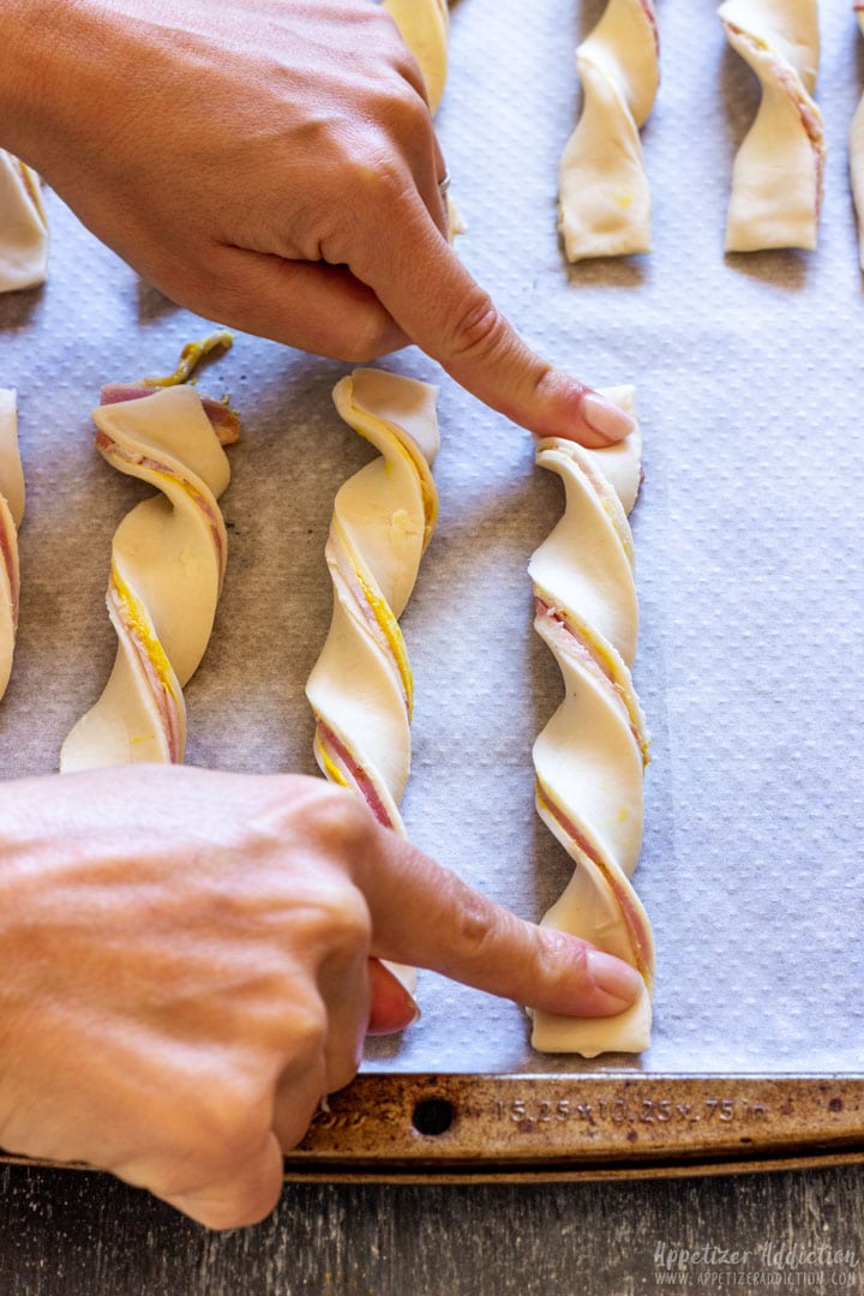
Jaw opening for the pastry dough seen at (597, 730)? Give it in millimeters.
24 millimeters
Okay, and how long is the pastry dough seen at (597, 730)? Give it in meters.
0.153 meters
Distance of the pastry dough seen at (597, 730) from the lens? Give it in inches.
18.2 inches
